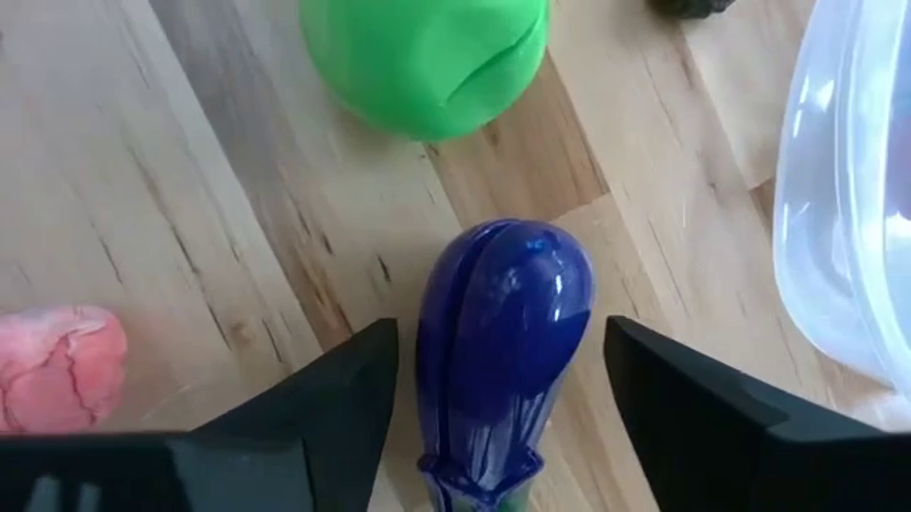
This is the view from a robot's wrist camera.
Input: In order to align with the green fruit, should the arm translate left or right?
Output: Left, as far as I can tell.
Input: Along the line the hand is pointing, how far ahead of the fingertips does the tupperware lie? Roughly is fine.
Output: Roughly 5 cm.
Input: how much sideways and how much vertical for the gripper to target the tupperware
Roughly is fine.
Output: Go 11 cm right and 2 cm up.
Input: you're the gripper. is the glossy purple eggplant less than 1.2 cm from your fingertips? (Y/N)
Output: N
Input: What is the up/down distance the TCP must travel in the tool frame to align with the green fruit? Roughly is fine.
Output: 6 cm up relative to the gripper axis.
